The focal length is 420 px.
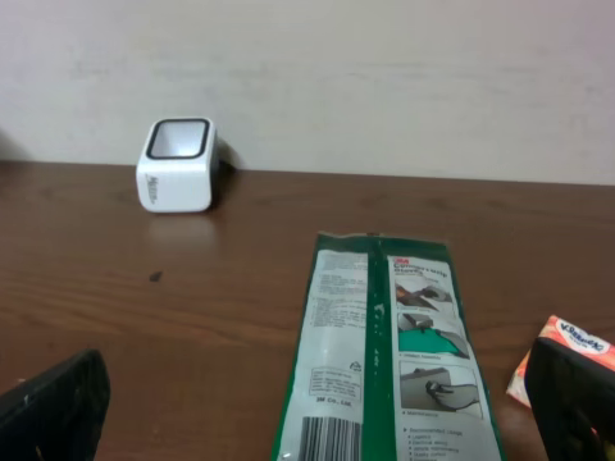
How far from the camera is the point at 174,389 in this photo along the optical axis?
0.970ft

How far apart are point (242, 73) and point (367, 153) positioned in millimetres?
207

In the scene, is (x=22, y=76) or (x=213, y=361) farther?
(x=22, y=76)

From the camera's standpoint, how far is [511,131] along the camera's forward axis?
0.566m

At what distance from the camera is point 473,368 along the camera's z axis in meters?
0.292

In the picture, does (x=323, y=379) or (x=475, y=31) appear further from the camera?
(x=475, y=31)

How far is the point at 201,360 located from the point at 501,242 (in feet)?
1.112

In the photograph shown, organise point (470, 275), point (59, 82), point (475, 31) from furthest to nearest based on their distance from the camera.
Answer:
point (59, 82) → point (475, 31) → point (470, 275)

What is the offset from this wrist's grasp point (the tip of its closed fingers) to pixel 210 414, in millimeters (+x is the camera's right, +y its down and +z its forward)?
(-65, 89, 183)

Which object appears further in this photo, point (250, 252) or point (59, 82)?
point (59, 82)

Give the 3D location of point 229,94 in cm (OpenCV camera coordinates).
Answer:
(-11.0, -19.3, 58.8)

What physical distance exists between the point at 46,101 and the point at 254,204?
37.4cm

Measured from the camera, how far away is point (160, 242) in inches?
18.26

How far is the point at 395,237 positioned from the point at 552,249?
0.170 metres

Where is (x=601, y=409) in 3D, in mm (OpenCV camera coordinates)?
(51, 31, 71)

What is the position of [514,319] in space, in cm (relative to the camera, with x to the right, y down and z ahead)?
(17.7, 7.6, 35.4)

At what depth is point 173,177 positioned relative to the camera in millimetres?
498

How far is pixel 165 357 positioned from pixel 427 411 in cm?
19.5

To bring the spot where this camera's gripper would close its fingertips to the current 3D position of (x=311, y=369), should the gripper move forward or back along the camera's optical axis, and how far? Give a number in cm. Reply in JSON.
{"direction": "forward", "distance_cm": 19.4}

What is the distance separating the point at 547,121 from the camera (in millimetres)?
553

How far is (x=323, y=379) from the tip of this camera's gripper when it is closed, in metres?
0.197

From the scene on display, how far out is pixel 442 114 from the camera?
56.6 centimetres

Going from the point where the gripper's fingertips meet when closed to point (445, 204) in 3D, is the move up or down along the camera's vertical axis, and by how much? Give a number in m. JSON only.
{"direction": "up", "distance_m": 0.069}

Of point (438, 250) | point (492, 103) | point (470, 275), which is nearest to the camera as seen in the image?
point (470, 275)

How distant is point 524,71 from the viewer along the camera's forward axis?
0.526 meters

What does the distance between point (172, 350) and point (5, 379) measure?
4.68 inches

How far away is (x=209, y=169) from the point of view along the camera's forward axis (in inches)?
19.91
